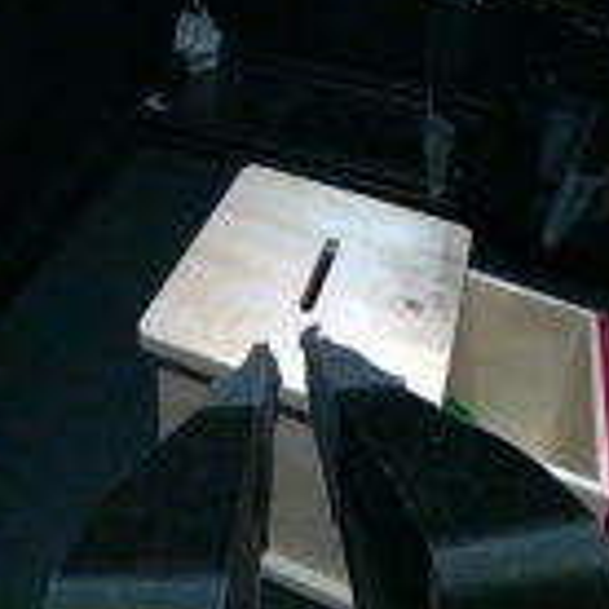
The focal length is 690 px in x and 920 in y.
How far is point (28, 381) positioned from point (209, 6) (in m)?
0.564

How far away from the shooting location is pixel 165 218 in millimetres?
638

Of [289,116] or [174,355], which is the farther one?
[289,116]

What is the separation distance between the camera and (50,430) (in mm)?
464

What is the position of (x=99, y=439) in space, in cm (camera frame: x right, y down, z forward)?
(-13.8, 6.8, 46.2)

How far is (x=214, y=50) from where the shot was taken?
93.6cm

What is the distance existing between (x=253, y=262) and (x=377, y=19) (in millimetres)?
558

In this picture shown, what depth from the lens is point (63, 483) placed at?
0.436m

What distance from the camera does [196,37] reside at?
3.016 ft

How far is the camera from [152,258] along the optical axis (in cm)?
59.8

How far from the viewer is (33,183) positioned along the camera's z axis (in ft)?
1.994

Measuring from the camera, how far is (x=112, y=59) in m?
0.724

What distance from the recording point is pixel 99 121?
28.15 inches

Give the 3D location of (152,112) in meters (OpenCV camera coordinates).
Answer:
(-0.174, -0.164, 0.777)

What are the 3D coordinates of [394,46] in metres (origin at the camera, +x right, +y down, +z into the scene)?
(0.115, -0.249, 0.882)

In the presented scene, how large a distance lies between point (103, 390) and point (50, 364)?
0.047 m

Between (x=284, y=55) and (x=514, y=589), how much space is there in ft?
2.949

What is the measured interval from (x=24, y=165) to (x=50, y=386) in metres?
0.180

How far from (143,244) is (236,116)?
0.882ft
